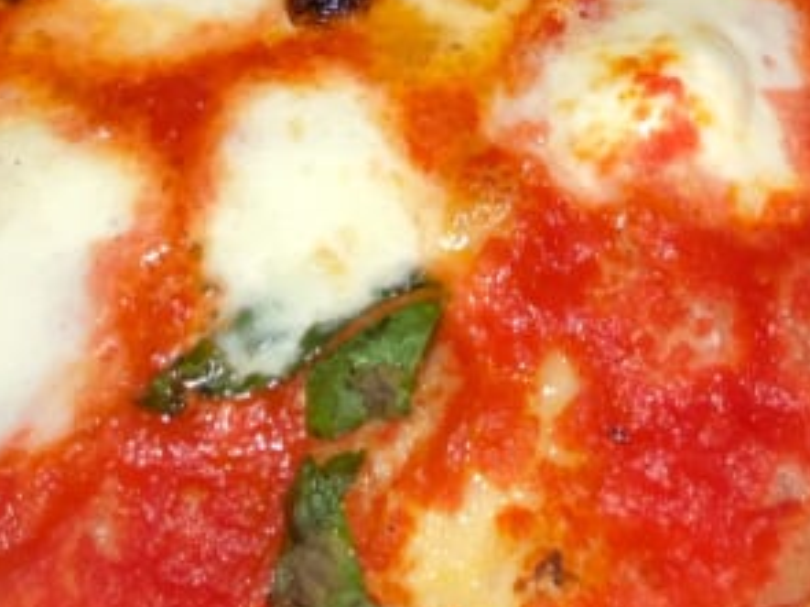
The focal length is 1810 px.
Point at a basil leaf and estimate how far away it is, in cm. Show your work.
Pixel: (328, 358)
Endpoints: (141, 394), (426, 347)
Apparent span = sqrt((426 - 141)^2 + (394 - 347)^2) = 289 px
True span ≈ 5.5 cm
Depth = focal length * true span / apparent span = 1810 * 5.5 / 289 = 34.4 cm
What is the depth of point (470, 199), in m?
0.360
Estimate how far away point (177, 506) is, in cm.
33.9
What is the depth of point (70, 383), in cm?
34.3
